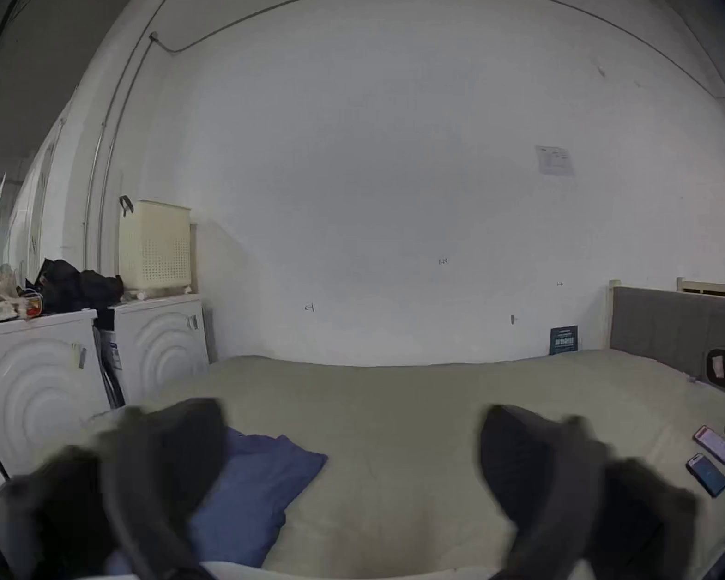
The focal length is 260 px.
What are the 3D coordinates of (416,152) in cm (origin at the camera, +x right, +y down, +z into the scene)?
(26.1, -65.6, 113.0)

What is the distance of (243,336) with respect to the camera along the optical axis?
4.380 feet

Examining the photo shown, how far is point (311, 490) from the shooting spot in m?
0.400

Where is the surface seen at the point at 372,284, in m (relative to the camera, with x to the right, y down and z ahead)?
(0.048, -0.026, 1.204)

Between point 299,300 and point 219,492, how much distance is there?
97.6 centimetres

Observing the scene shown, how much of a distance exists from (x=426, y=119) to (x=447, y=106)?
14.8 cm

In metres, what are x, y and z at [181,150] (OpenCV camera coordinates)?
(-1.222, -0.948, 1.336)

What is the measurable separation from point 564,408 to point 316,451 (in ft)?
2.297

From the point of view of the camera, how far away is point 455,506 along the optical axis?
0.340m

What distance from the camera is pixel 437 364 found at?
117.6cm

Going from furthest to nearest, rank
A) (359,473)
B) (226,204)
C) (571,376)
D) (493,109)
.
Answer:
(226,204)
(493,109)
(571,376)
(359,473)

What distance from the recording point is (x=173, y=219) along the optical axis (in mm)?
1146

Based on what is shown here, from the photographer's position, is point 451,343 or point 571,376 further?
point 451,343

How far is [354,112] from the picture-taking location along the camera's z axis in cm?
115.8

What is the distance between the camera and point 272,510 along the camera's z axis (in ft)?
1.093

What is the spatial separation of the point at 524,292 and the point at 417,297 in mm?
524

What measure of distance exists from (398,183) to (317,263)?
1.777 ft

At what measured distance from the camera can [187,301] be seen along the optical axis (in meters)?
1.127

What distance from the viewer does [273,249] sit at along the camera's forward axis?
1.275 m

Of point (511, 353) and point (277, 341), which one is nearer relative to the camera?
point (511, 353)

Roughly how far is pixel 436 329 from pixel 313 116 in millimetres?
1260

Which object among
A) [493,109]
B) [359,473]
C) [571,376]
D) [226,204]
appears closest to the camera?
[359,473]

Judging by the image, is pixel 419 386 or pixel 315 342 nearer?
pixel 419 386
